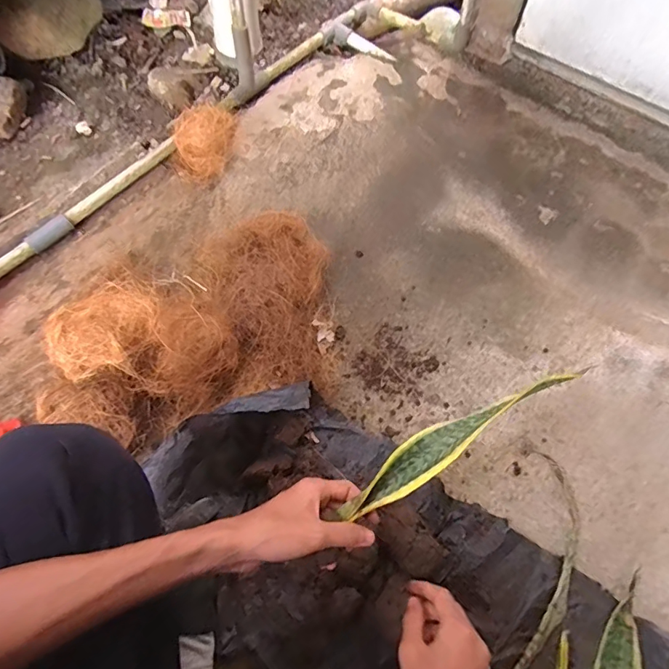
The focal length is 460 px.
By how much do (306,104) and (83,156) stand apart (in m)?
0.432

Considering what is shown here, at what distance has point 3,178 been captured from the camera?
0.829m

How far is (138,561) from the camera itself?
33.0 centimetres

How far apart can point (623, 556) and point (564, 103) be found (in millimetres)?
798

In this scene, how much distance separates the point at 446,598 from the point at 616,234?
665 mm

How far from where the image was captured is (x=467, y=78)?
0.969m

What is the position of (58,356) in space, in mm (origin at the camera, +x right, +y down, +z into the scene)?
(-344, 29, 559)

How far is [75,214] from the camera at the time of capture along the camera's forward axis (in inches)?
29.89

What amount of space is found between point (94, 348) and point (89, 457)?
0.219 metres

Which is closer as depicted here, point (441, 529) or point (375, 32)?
point (441, 529)

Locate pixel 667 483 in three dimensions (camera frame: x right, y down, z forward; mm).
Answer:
(439, 198, 613)

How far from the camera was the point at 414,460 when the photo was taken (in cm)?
43.1

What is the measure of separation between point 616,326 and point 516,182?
12.09 inches

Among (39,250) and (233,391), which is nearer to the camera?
(233,391)

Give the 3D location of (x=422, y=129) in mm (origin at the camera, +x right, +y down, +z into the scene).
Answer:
(164, -384, 900)

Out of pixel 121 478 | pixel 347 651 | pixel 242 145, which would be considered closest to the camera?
pixel 121 478

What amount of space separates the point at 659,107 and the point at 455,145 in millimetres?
358

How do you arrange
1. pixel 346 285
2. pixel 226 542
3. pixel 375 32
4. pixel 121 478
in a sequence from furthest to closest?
pixel 375 32 → pixel 346 285 → pixel 121 478 → pixel 226 542

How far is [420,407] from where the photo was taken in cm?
64.0

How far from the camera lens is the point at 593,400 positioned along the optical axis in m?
0.658

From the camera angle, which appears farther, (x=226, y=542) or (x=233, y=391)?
(x=233, y=391)

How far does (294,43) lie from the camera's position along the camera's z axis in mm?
996

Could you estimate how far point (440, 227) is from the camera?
78.9 centimetres
